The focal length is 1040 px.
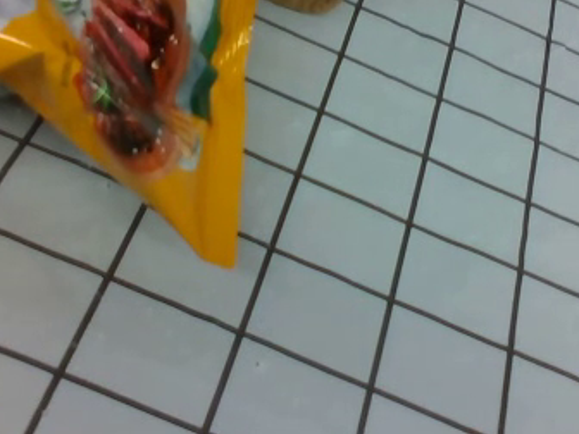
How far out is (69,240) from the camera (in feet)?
1.155

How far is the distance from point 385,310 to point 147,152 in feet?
0.386

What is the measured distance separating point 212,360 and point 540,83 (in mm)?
234

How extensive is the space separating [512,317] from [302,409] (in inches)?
3.93

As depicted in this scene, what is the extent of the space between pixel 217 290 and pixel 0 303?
0.072 metres

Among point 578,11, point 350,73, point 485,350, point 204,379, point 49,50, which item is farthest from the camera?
point 578,11

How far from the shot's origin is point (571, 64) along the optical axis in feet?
1.669

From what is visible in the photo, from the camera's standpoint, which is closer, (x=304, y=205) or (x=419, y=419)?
(x=419, y=419)

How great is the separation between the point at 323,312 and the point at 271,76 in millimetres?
114

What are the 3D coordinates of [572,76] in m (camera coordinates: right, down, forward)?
(0.137, -0.068, 0.503)

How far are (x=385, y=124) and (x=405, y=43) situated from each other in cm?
5.7

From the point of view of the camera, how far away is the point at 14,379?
317mm

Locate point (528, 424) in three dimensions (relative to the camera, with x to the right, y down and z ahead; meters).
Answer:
(0.083, 0.073, 0.370)

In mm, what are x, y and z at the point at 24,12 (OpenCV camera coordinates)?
(-72, -56, 286)

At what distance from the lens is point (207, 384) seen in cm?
33.7

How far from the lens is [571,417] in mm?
378

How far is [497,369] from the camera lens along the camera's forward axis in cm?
38.0

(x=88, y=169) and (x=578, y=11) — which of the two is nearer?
(x=88, y=169)

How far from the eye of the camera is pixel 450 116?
17.94 inches

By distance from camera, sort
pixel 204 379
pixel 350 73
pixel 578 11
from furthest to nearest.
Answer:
pixel 578 11 → pixel 350 73 → pixel 204 379

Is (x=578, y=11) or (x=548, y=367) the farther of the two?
(x=578, y=11)

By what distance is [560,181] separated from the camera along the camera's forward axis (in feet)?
1.487

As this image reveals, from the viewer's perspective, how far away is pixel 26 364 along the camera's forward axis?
0.321m
